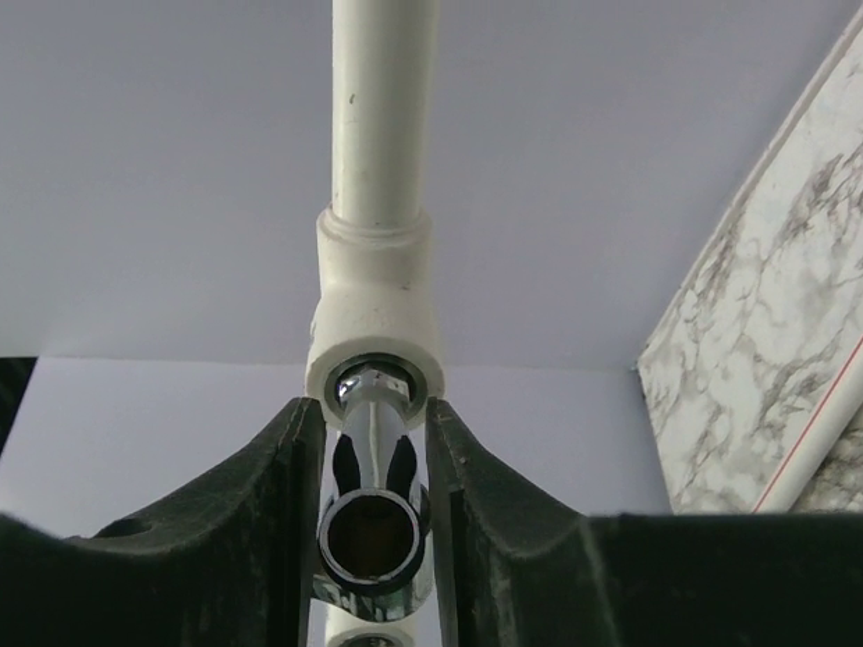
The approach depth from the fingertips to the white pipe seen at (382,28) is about 56 mm.
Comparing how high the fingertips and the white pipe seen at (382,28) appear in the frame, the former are lower.
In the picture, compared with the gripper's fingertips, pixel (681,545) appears lower.
